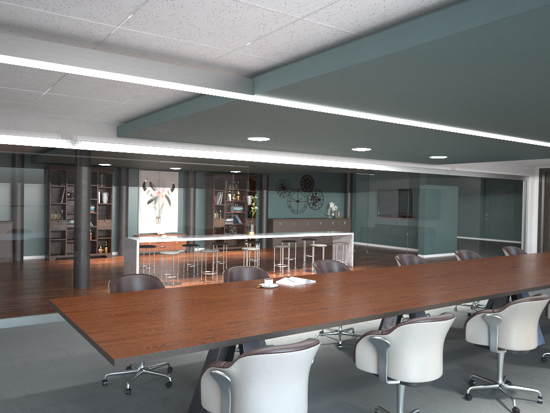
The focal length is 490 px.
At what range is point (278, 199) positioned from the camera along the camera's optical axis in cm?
1412

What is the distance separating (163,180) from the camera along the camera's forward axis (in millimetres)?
5971

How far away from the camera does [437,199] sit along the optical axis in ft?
29.6

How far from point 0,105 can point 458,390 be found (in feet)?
15.2

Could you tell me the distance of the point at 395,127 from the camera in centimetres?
444

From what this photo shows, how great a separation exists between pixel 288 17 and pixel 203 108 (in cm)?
163

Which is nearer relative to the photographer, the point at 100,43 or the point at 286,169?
the point at 100,43

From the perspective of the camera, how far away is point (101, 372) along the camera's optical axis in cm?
379

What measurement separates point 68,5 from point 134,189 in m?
3.77

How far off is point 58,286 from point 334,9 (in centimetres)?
447

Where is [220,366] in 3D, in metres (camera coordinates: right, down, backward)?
(-0.23, 0.69, -2.11)

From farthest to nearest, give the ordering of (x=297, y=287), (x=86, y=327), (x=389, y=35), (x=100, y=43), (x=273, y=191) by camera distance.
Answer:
(x=273, y=191), (x=297, y=287), (x=100, y=43), (x=86, y=327), (x=389, y=35)

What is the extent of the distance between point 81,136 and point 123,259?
4.84 feet

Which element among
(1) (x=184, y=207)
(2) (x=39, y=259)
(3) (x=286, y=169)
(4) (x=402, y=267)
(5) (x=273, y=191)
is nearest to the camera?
(4) (x=402, y=267)

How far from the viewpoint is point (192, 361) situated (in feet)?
13.4

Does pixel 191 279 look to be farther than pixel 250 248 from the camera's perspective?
No

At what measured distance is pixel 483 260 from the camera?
555 centimetres

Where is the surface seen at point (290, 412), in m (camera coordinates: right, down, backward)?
(0.07, 0.88, -2.09)

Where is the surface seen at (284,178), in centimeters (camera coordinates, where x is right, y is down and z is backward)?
(29, -81, -1423)

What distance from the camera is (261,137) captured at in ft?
17.4

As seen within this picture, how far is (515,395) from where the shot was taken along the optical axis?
3.48 meters

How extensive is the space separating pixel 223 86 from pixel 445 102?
4.86ft

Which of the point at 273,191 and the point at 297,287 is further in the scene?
the point at 273,191
